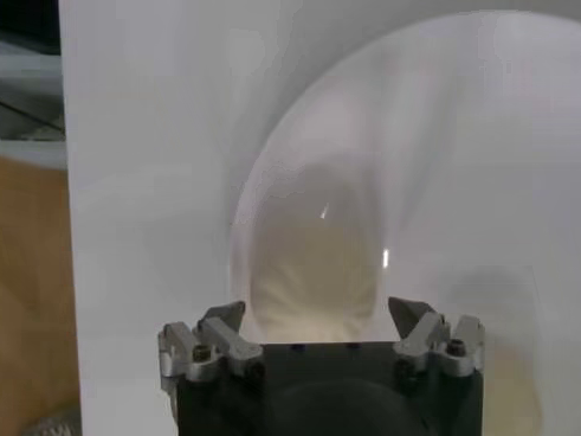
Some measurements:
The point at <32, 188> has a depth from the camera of 110.4 centimeters.
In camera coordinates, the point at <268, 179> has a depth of 24.9 centimeters.
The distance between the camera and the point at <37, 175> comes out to 110.0 centimeters.
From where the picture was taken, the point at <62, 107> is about 86.2 centimeters away.
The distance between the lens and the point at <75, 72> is 27.9 centimeters.
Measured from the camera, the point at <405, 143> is 25.1 centimeters away.
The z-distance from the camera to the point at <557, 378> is 25.5 centimeters.
